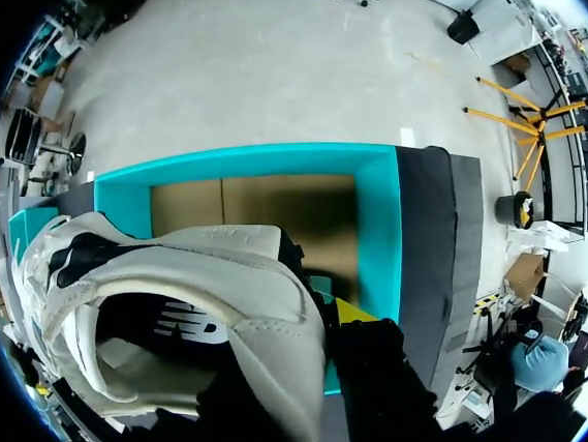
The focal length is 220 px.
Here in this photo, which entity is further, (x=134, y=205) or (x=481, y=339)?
(x=481, y=339)

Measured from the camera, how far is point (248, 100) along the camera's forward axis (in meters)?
1.06

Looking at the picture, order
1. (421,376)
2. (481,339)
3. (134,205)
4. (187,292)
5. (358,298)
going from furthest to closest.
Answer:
(481,339)
(421,376)
(358,298)
(134,205)
(187,292)

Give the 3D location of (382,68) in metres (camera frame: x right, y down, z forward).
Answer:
(0.537, -0.978, 1.053)

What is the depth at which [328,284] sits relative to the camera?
0.32 metres

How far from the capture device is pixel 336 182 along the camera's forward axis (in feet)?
1.08

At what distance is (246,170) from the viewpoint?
0.912 ft

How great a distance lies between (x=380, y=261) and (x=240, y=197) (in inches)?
8.76

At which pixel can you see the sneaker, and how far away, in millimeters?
[180, 286], 71 millimeters

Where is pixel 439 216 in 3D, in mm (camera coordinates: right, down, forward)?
(271, -8, 341)

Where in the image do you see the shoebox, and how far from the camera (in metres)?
(376, 224), 0.253 metres

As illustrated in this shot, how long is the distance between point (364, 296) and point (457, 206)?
0.26 m

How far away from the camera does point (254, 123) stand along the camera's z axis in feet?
3.51

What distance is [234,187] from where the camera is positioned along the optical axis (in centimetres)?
32.7

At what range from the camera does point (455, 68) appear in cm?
104.5

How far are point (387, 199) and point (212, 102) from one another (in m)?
1.21

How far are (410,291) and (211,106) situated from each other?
4.161ft

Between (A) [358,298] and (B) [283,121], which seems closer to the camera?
(A) [358,298]

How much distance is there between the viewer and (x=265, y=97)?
41.73 inches
